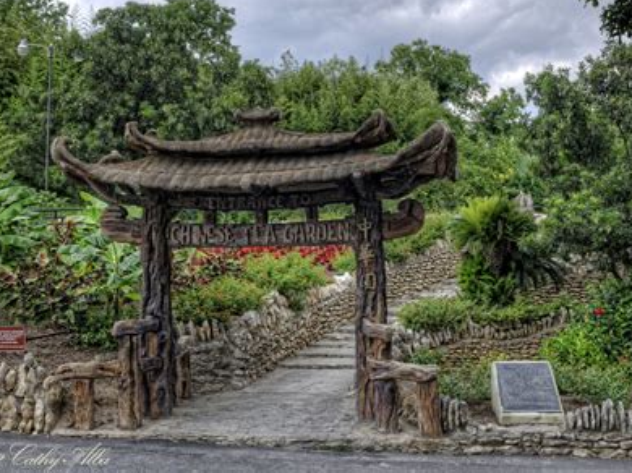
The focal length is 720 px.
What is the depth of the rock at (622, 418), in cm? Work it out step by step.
Edge pixels: (620, 401), (624, 432)
Physical size ~ 36.1 cm
Size in the image = sqrt((624 - 620)**2 + (432 - 401)**2) = 31 px
Distance = focal length * physical size / size in the image = 720 * 36.1 / 31 = 838.5 cm
